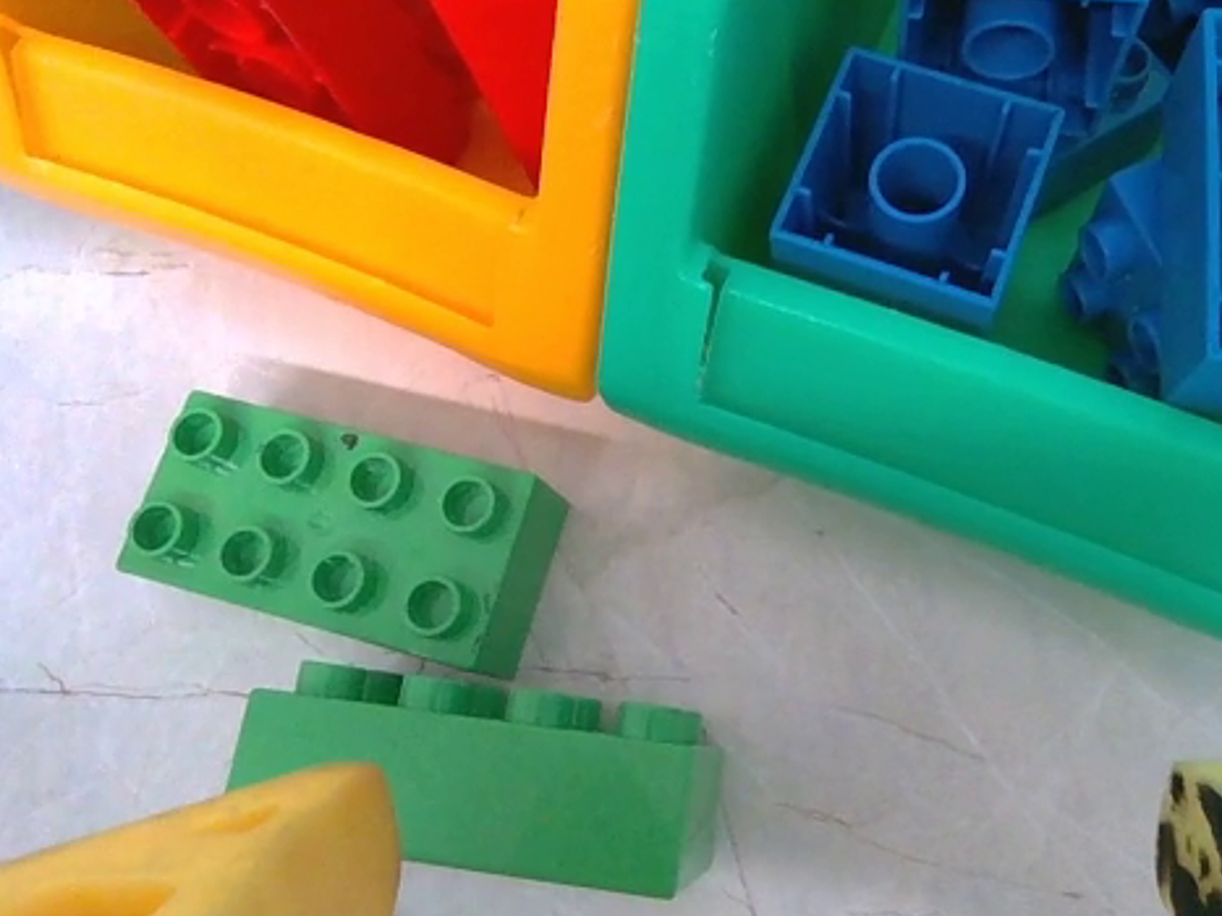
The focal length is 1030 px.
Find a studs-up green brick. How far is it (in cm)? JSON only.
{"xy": [396, 545], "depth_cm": 16.0}
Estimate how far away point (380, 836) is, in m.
0.091
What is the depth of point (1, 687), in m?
0.179
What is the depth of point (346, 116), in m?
0.164
